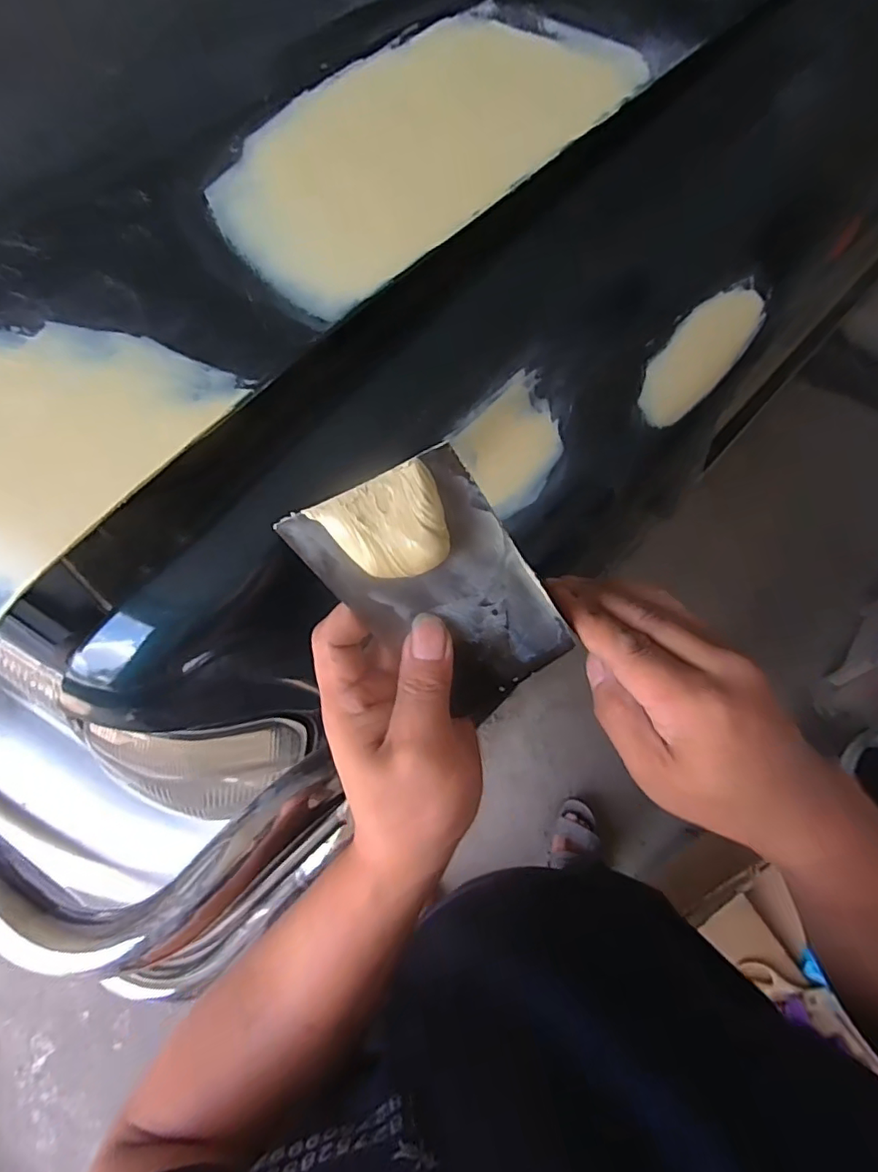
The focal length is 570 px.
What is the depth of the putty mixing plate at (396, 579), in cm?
25.0
